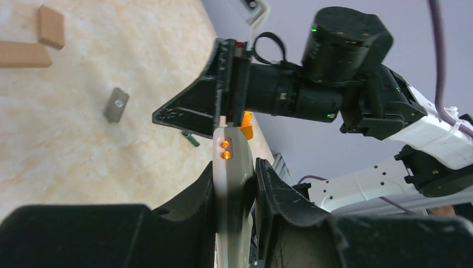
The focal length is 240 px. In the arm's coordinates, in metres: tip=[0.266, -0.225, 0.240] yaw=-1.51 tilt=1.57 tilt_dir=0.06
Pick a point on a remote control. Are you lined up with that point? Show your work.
Remote control: pixel (231, 162)
Spot straight below the gripper: (63, 233)
Gap right in the image ≈ -0.024 m, ignoring height (the point only appears right of the landing spot because of the viewpoint)
Gap up in the image ≈ -0.016 m, ignoring height (the point only appears above the landing spot because of the viewpoint)
Image right, in the arm's axes = (cos(yaw), sin(yaw)) = (cos(-1.51), sin(-1.51)) = (0.061, -0.998)
Image up, in the arm's axes = (-sin(yaw), cos(yaw)) = (0.998, 0.061)
Move = gap right × image right + gap up × image up = -0.024 × (0.061, -0.998) + (-0.016) × (0.998, 0.061) = (-0.017, 0.023) m
Goal = tip + move = (0.266, -0.225) + (-0.017, 0.023) = (0.249, -0.202) m
Length of the move = √((-0.017)² + 0.023²) = 0.029 m
Lined up (within 0.02 m)? 0.029 ≥ 0.02, so no
